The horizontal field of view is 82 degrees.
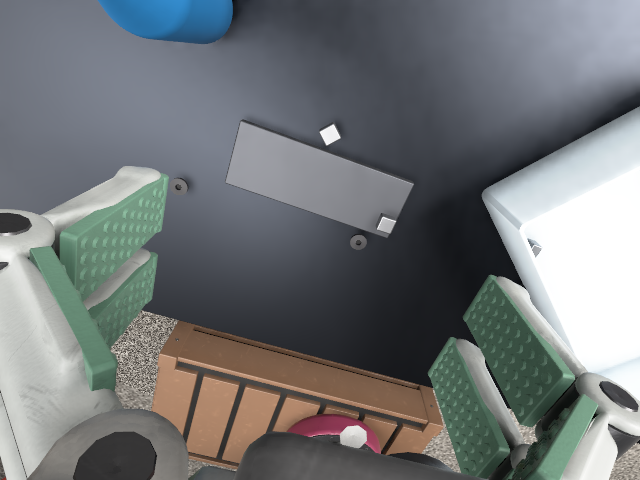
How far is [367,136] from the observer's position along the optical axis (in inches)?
17.25

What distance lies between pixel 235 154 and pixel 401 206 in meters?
0.212

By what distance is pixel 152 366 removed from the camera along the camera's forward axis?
69.97 inches

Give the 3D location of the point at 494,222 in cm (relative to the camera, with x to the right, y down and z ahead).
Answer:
(22.2, -2.2, 47.1)

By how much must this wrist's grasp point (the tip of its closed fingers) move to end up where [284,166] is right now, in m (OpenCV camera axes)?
(-0.041, -0.105, 0.310)

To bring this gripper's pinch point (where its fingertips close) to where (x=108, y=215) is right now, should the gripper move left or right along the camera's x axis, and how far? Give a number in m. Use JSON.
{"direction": "left", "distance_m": 0.048}

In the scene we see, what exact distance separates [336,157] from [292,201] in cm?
7.8

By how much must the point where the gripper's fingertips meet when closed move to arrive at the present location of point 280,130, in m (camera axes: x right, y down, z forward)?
(-0.045, -0.146, 0.303)

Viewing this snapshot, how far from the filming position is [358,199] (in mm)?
461

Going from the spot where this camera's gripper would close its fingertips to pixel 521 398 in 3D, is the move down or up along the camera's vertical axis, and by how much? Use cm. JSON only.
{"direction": "down", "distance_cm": 2.6}

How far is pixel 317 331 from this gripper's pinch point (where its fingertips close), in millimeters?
453

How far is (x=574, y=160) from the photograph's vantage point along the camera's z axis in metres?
0.399

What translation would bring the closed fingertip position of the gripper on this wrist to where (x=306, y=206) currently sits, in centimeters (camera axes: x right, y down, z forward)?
(-1.5, -5.9, 33.2)

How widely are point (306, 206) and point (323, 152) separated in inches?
2.81

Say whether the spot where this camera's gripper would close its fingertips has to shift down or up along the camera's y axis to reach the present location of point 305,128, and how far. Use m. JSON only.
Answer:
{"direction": "up", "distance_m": 0.148}

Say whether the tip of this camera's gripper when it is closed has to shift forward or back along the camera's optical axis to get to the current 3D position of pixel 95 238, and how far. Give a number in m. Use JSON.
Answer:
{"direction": "back", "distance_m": 0.051}

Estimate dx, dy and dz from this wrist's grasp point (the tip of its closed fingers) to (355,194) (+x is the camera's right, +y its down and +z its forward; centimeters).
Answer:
(4.6, -7.3, 32.3)

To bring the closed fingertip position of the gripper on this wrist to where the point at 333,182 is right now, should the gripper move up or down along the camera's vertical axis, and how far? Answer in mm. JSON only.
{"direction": "up", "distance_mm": 87}

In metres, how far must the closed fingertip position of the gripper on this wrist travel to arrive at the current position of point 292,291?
0.410

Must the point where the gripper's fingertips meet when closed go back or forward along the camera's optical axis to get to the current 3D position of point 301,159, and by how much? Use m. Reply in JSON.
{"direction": "forward", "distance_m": 0.305}
